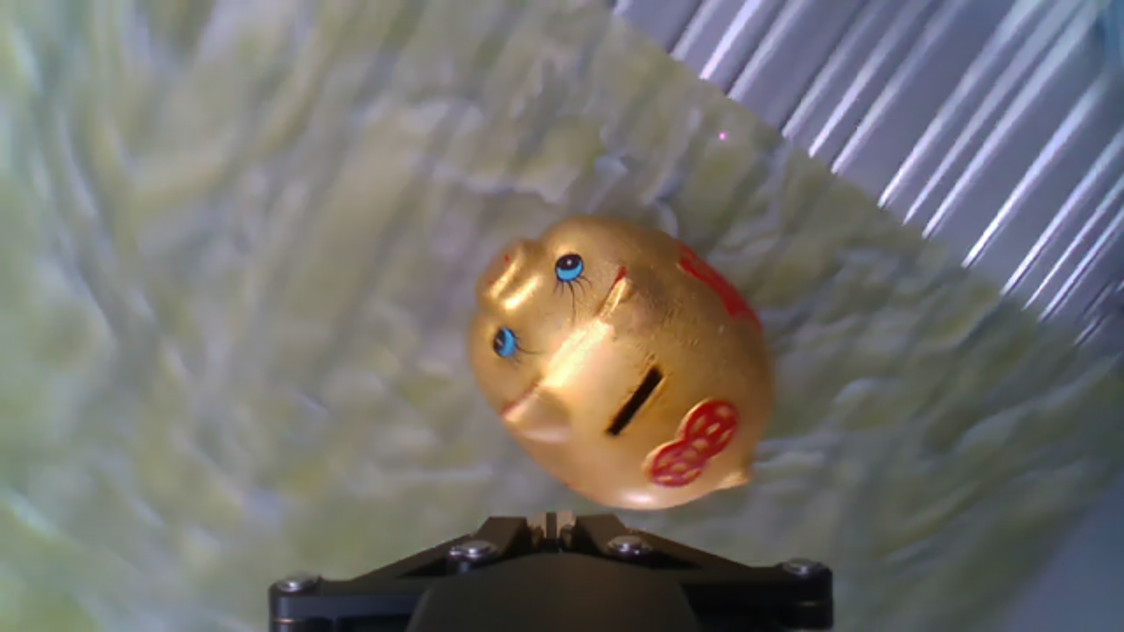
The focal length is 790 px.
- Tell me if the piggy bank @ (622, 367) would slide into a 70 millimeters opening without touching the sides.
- No
